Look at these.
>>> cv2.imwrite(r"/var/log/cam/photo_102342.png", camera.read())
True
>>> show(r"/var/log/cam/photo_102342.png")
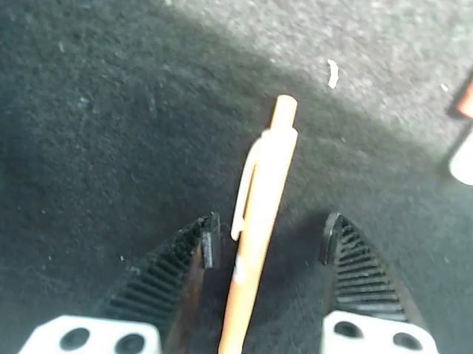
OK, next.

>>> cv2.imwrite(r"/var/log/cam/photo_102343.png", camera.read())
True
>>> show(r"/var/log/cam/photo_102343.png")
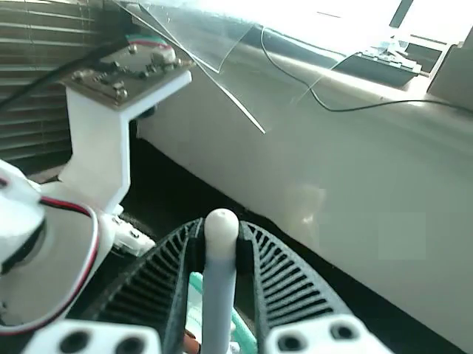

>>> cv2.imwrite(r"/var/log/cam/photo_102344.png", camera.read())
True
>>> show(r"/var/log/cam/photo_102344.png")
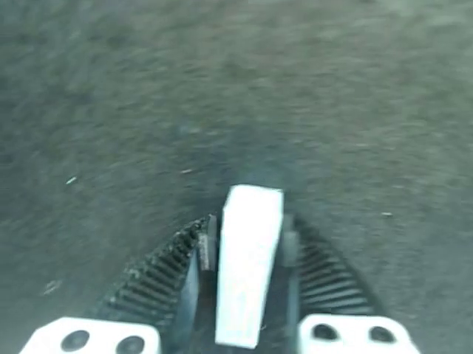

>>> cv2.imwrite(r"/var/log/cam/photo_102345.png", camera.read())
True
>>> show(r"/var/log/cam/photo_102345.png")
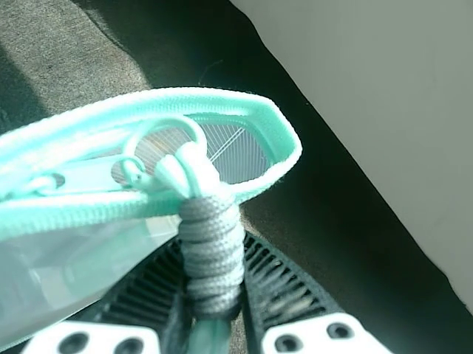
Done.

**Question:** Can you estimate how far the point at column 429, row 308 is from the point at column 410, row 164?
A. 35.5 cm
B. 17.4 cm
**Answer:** B

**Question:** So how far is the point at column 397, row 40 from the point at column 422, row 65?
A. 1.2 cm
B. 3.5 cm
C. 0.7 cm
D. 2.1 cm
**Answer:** B

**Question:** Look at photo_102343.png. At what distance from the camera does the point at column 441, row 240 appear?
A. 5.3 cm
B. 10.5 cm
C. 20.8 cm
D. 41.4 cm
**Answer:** D

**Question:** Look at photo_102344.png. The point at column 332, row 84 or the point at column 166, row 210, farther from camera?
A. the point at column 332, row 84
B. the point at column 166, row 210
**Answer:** B

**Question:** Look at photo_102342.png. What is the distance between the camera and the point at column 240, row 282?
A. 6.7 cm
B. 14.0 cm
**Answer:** B

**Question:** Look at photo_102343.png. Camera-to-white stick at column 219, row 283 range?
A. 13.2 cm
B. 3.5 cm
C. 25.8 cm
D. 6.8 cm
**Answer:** A

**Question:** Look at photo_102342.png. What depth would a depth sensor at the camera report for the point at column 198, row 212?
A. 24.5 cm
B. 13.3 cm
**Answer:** B

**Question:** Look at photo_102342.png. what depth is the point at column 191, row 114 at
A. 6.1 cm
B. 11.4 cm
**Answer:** B

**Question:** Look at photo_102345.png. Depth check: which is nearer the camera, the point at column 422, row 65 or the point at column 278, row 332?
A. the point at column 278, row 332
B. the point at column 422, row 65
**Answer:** A

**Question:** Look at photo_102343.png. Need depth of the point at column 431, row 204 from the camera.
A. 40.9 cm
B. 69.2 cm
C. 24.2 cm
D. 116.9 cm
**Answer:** A

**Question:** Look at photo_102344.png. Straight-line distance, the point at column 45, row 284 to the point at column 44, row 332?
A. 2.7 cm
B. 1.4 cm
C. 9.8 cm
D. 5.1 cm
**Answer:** C

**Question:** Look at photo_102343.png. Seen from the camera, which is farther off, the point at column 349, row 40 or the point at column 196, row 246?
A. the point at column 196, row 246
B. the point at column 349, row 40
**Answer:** B

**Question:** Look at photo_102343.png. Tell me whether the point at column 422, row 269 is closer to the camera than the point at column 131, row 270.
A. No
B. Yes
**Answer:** A

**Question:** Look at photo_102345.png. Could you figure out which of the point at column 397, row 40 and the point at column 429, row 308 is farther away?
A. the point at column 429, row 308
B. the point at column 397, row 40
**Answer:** A

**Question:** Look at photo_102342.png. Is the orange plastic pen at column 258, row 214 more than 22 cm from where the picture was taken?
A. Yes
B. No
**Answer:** B

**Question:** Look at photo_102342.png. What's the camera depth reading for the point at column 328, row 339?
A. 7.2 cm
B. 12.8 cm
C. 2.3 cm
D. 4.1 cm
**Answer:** A

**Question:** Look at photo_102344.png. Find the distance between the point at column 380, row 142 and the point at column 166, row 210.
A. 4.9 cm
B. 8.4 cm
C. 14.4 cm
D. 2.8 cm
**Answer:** B

